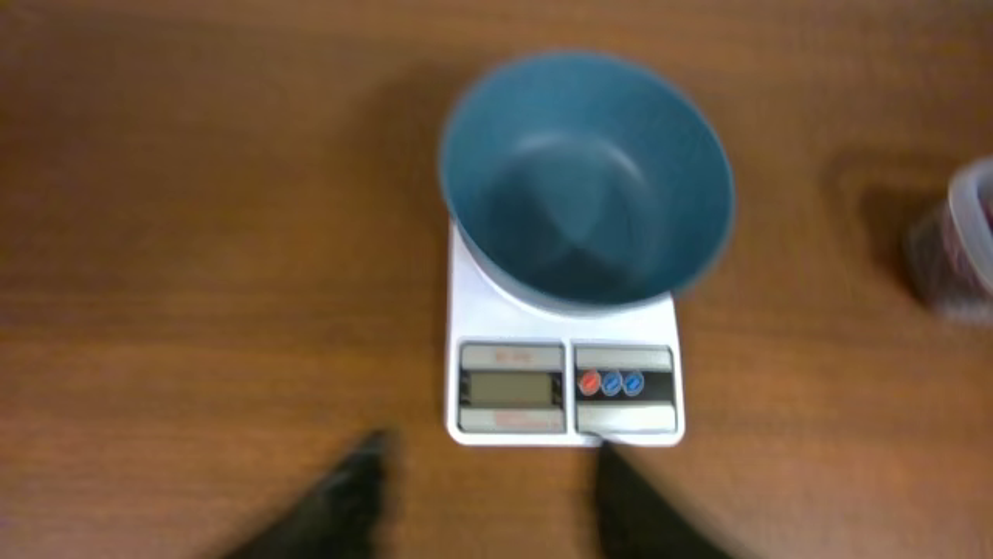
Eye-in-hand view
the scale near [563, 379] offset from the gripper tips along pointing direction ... 191mm
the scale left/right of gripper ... right
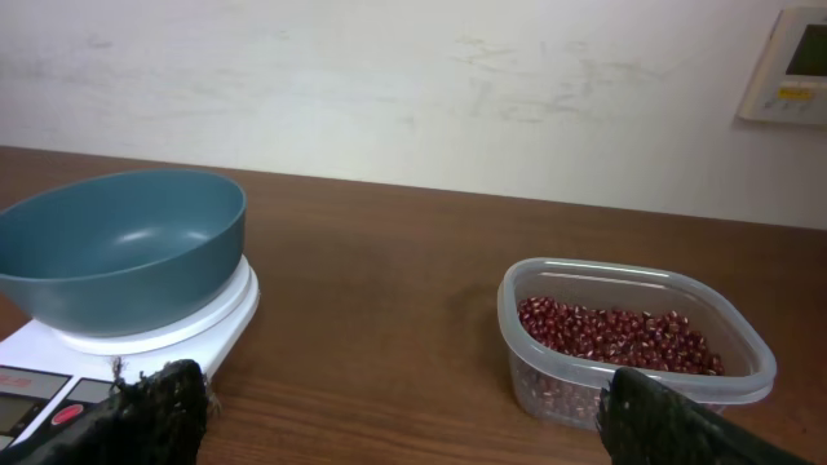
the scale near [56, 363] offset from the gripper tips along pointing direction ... 145mm
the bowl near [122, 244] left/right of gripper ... left
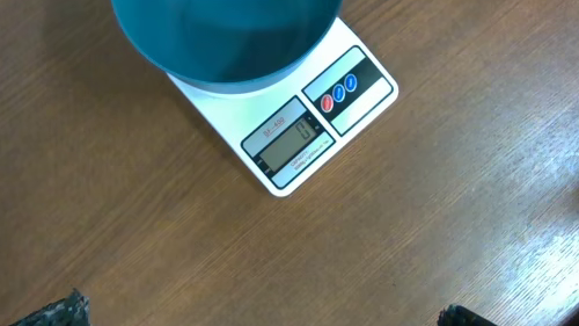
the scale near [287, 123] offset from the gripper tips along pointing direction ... 256mm
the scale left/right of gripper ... right
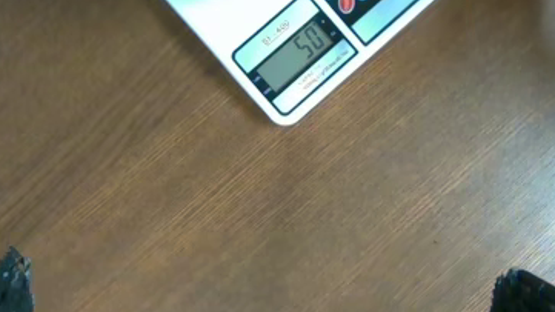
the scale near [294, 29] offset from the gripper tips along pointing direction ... 255mm
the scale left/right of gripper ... right
